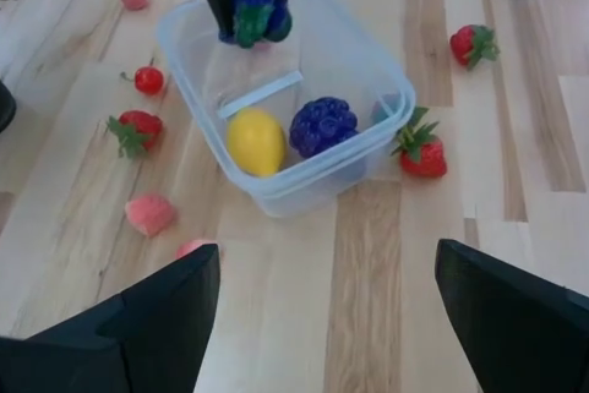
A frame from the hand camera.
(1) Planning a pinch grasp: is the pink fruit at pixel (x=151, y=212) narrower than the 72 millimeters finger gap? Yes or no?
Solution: Yes
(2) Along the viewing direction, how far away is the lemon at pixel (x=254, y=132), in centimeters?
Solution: Approximately 28.6 centimeters
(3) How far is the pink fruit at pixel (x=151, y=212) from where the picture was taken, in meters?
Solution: Approximately 0.287 meters
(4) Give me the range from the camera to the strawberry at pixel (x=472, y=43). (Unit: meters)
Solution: Approximately 0.328 meters
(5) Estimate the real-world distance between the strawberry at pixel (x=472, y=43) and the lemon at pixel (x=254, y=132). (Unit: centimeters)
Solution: Approximately 19.9 centimeters
